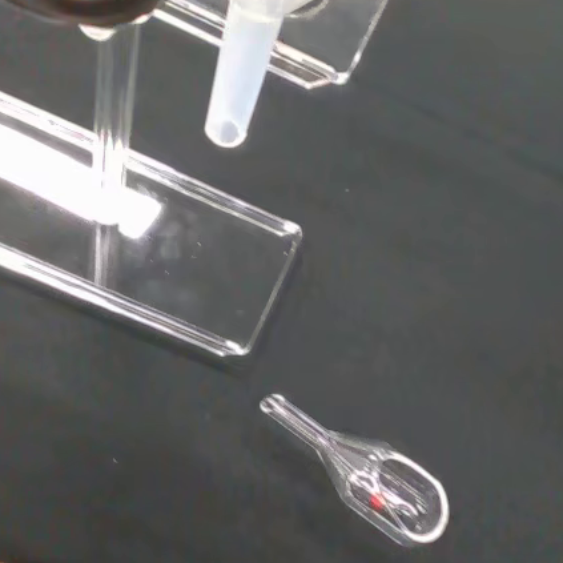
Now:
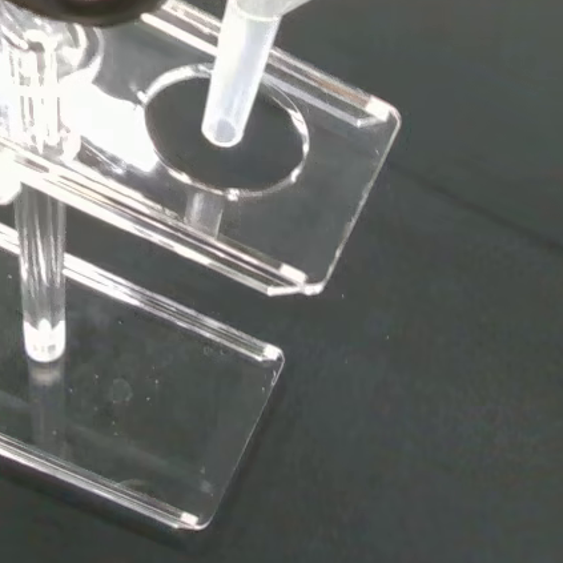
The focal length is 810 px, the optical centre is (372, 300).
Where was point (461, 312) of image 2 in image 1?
[447, 204]
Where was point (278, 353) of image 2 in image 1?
[296, 228]
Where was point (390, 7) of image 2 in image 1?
out of view
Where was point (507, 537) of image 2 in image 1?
[491, 372]
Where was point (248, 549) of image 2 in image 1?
[279, 370]
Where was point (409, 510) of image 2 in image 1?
[409, 349]
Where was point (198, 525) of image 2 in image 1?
[240, 349]
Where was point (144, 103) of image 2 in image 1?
out of view
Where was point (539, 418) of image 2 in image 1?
[515, 287]
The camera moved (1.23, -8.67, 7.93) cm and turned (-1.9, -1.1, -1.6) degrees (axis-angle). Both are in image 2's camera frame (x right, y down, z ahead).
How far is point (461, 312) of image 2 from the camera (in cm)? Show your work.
Match in image 1: (447, 204)
Lens distortion: small
Without the rotation = (447, 204) rotated by (1.9, 1.1, 1.6) degrees = (466, 179)
Shift in y = 179 - 312 = -133 px
Pixels from centre = 179 - 300 = -121 px
Depth = (focal length · move down - pixels from centre · move ahead) / shift = (810 · (-8.67) - (-121) · 7.93) / (-133) = (-7022.7 - (-959.53)) / (-133) = -6063.17 / (-133) = 45.6 cm
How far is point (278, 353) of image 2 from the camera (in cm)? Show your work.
Match in image 1: (296, 228)
Lens distortion: small
Without the rotation = (296, 228) rotated by (1.9, 1.1, 1.6) degrees = (314, 199)
Shift in y = 199 - 353 = -154 px
Pixels from centre = 199 - 300 = -101 px
Depth = (focal length · move down - pixels from centre · move ahead) / shift = (810 · (-8.67) - (-101) · 7.93) / (-154) = (-7022.7 - (-800.93)) / (-154) = -6221.77 / (-154) = 40.4 cm
